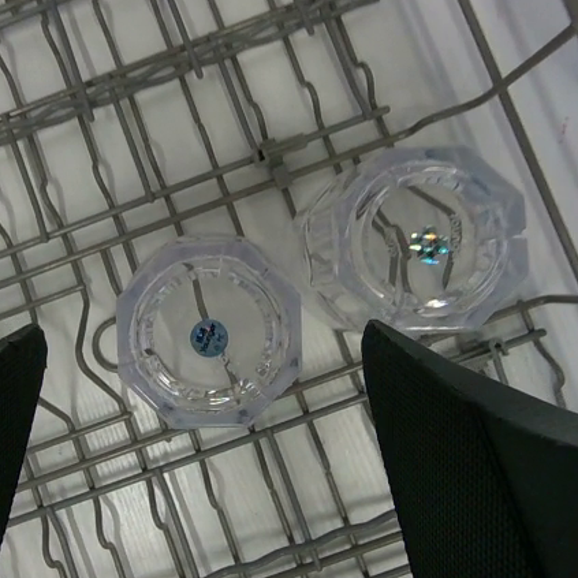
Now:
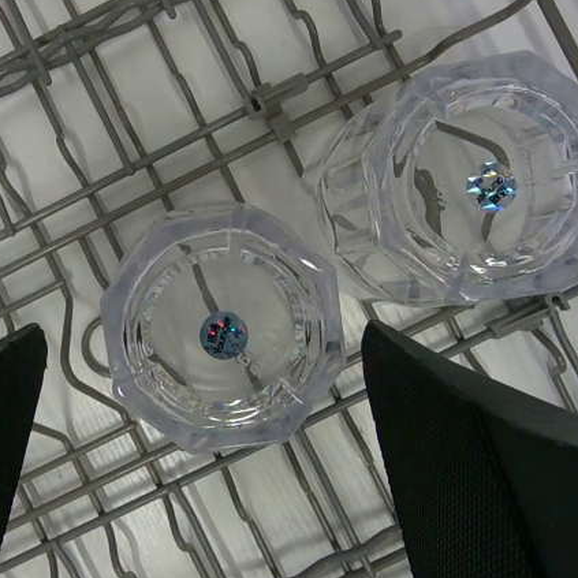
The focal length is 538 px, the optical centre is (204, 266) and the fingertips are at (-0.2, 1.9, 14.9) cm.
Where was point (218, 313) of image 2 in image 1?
[207, 320]
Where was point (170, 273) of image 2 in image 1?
[172, 285]
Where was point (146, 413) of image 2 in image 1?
[144, 392]
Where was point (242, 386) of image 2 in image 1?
[220, 379]
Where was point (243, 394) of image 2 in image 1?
[220, 386]
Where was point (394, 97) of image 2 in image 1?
[366, 166]
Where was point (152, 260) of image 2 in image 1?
[160, 273]
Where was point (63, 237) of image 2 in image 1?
[88, 248]
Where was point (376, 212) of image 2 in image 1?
[336, 256]
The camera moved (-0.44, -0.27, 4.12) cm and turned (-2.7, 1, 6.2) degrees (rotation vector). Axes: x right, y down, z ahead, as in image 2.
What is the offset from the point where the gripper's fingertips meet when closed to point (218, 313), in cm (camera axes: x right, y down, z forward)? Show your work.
Same point in image 1: (207, 320)
Lens distortion: small
With the camera's turn undone = (207, 320) rotated by (2.7, -1, -6.2) degrees = (202, 294)
Shift in y = 294 - 313 = -19 px
Pixels from centre = 294 - 266 = 28 px
Depth = (focal length * move down - pixels from centre * move ahead) / shift = (538 * (-0.27) - 28 * 4.12) / (-19) = (-145.26 - 115.36) / (-19) = -260.62 / (-19) = 13.7 cm
Right of the camera = (x - centre x) * depth / focal length = (218 - 204) * 13.7 / 538 = 0.4 cm
Down from the camera = (y - centre y) * depth / focal length = (313 - 266) * 13.7 / 538 = 1.2 cm
Offset = (right, down, depth) - fingertips = (0.4, 1.2, 13.7) - (-0.2, 1.9, 14.9) = (0.6, -0.7, -1.2) cm
If I closed now, would that point be between the fingertips? maybe
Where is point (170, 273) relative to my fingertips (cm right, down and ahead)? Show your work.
Same point in image 1: (172, 285)
Lens distortion: small
With the camera's turn undone = (172, 285) rotated by (2.7, -1, -6.2) degrees = (163, 264)
Shift in y = 264 - 273 = -9 px, too small to triangulate
Depth by eye ~ 14.0 cm
Right of the camera = (x - centre x) * depth / focal length = (170 - 204) * 14.0 / 538 = -0.9 cm
Down from the camera = (y - centre y) * depth / focal length = (273 - 266) * 14.0 / 538 = 0.2 cm
Offset = (right, down, depth) - fingertips = (-0.9, 0.2, 14.0) - (-0.2, 1.9, 14.9) = (-0.7, -1.7, -0.9) cm
If I closed now, would that point be between the fingertips? maybe
